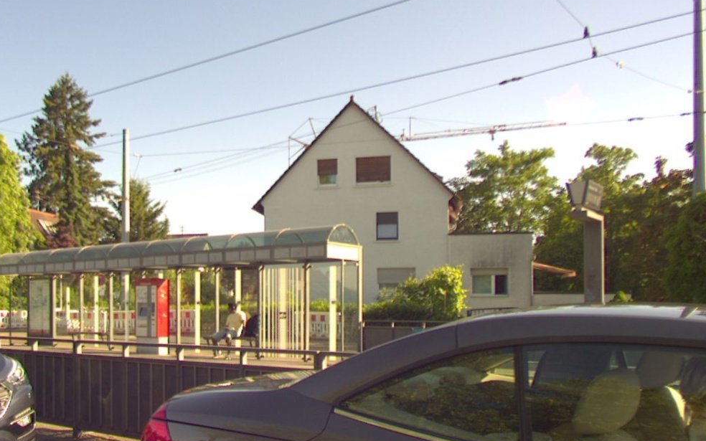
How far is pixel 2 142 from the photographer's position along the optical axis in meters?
46.8

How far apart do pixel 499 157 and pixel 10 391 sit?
180 ft

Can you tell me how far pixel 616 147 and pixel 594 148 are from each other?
53.7 inches

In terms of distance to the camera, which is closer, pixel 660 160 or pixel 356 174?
pixel 660 160

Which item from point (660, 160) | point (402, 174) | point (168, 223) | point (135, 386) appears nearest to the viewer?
point (135, 386)

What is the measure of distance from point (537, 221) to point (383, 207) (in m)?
29.5

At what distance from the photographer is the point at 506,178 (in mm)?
59756

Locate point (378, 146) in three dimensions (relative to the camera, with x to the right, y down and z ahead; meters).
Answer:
(1.14, -3.58, 37.42)

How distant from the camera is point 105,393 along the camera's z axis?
6328 millimetres

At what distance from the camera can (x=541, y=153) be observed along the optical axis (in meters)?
56.8

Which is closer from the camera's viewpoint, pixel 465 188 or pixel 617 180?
pixel 617 180

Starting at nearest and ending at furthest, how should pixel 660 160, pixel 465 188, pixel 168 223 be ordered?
pixel 660 160 → pixel 465 188 → pixel 168 223

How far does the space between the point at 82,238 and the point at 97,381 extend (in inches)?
1974

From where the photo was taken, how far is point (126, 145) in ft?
120

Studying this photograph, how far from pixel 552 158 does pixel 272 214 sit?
89.2ft

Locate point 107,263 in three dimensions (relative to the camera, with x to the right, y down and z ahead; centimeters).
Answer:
(-647, 106, 1819)

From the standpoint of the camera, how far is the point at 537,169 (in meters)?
58.4

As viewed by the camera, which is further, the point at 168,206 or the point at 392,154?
the point at 168,206

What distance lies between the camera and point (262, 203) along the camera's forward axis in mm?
37641

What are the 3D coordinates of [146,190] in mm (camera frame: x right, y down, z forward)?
(-18437, -2774, 62566)

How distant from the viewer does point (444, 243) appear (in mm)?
36602

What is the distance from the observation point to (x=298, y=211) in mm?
37462

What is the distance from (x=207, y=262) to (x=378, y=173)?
2168cm
